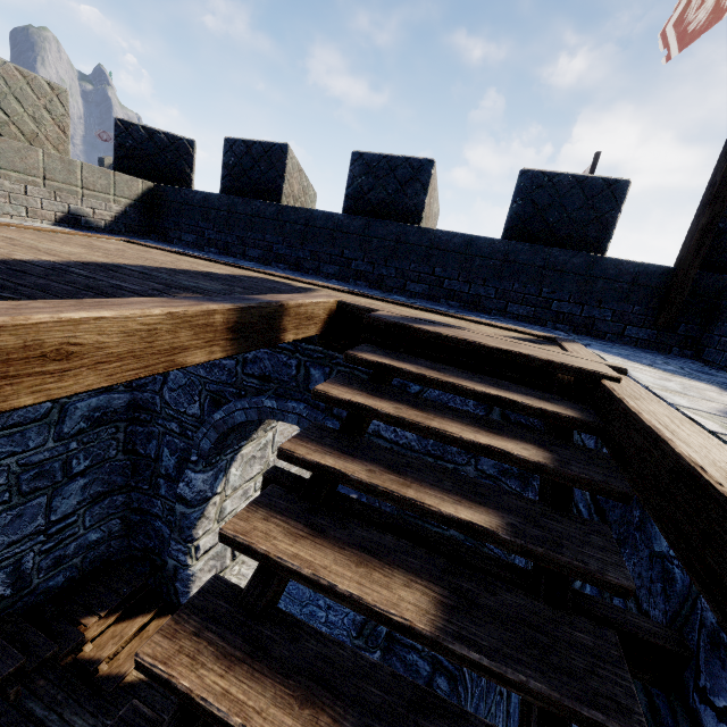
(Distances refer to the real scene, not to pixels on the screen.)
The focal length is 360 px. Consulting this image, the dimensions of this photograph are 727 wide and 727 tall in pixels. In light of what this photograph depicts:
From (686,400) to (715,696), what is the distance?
1.35m

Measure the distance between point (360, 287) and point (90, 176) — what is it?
4789 mm

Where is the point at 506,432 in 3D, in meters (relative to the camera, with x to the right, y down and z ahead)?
(0.68, 0.33, 1.73)

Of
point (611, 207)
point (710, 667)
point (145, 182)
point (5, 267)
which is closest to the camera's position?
point (710, 667)

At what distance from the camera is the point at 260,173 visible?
6.33 metres

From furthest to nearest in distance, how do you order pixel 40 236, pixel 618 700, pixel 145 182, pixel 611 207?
pixel 145 182 > pixel 611 207 > pixel 40 236 > pixel 618 700

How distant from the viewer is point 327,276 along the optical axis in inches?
236

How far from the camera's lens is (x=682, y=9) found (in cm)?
562

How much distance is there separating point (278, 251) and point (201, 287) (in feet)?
13.2

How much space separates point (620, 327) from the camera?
185 inches

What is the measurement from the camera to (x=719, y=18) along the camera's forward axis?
4734 millimetres

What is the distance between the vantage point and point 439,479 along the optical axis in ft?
5.15

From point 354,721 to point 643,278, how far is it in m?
5.36

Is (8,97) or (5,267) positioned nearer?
(5,267)

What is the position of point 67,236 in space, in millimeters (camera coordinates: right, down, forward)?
(-3450, -1477, 4238)

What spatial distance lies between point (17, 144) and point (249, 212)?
10.0 feet

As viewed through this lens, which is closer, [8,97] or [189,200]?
[8,97]

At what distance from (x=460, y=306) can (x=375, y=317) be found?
11.3ft

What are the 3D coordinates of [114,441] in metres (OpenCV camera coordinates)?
(-4.01, 1.25, 5.84)

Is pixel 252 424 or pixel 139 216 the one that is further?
pixel 139 216

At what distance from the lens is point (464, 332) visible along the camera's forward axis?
2311mm

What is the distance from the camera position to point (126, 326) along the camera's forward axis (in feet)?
3.85

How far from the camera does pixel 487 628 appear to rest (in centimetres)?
114
